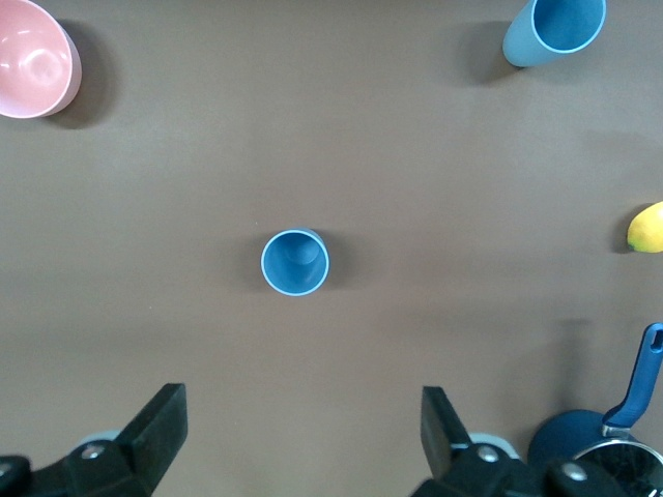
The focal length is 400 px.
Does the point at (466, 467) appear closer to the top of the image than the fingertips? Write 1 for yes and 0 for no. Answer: 0.
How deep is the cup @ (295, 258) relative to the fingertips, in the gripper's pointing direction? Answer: 16.0 inches.
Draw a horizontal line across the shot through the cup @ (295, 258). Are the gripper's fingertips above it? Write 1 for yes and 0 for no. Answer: 0.
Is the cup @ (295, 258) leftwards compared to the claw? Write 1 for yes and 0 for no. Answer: 1
